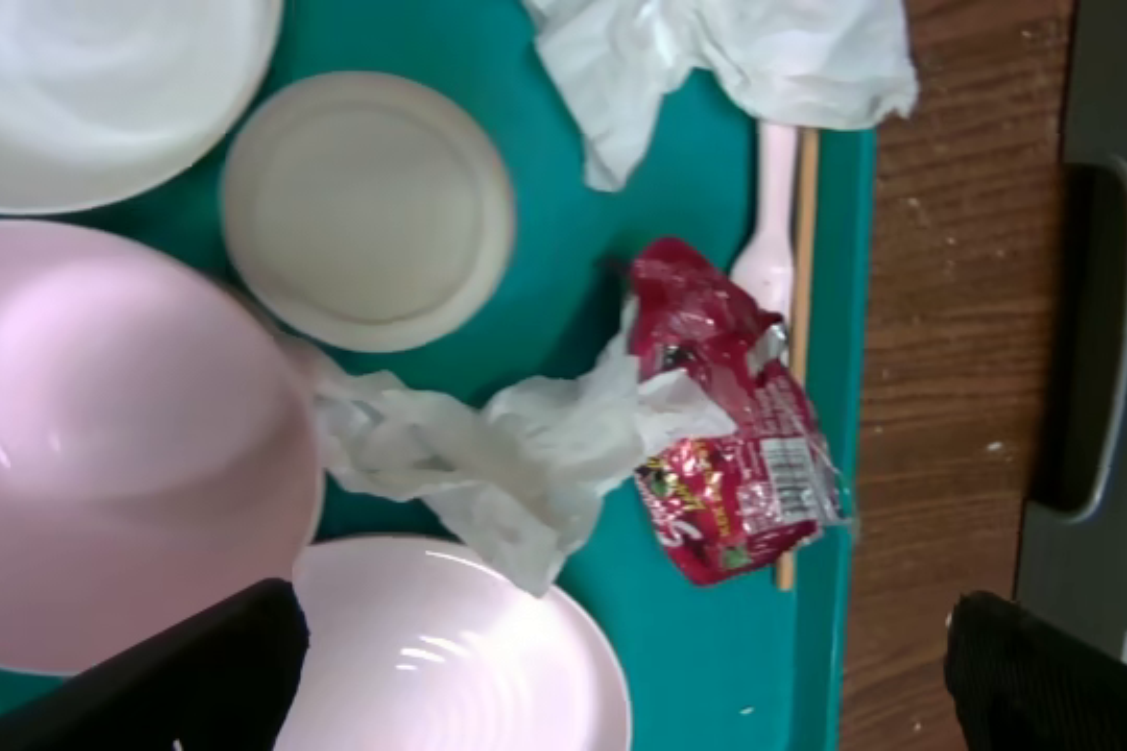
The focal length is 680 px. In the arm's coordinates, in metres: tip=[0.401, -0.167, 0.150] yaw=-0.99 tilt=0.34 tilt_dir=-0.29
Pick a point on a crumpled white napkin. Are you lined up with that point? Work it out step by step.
Crumpled white napkin: pixel (506, 464)
Where the gripper would land: (520, 395)
Error right in the image ≈ -0.005 m
Error up in the image ≈ -0.023 m
Image right, in the arm's axes = (cos(yaw), sin(yaw)) = (cos(-0.99), sin(-0.99)) = (0.549, -0.836)
Image up, in the arm's axes = (-sin(yaw), cos(yaw)) = (0.836, 0.549)
Move = error right * image right + error up * image up = -0.005 * (0.549, -0.836) + (-0.023) * (0.836, 0.549) = (-0.022, -0.008) m
New position = tip + move = (0.401, -0.167) + (-0.022, -0.008) = (0.379, -0.175) m
Length of the move = sqrt((-0.022)^2 + (-0.008)^2) = 0.023 m
Lined up (within 0.02 m)? 0.023 >= 0.02, so no
